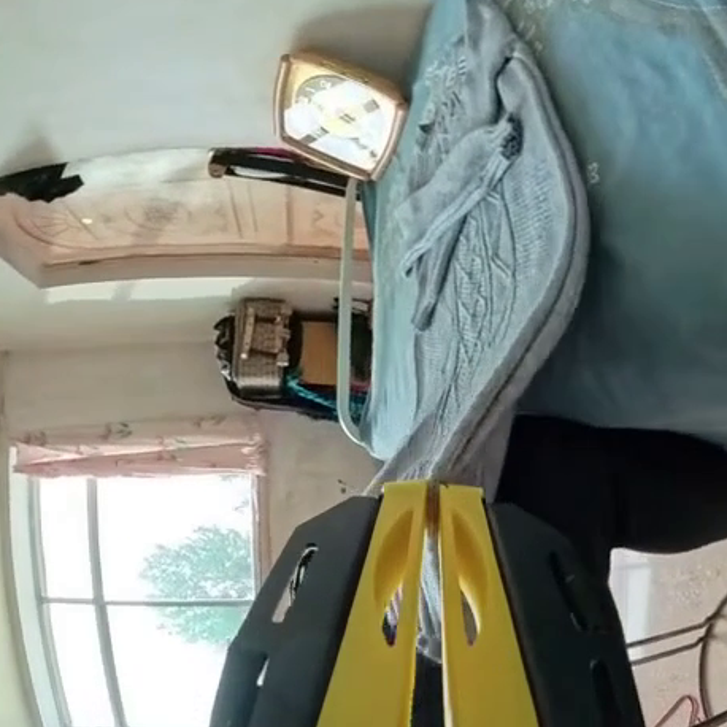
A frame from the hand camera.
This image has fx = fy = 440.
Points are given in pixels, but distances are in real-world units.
Query: distance from pixel [337, 491] to pixel [69, 496]?
Result: 2.21 m
Query: What is the direct line distance between pixel [130, 583] and pixel [659, 311]?
Result: 3.82 m
Query: Estimate how far from the lens pixel [69, 496] is.
Result: 3.09 m
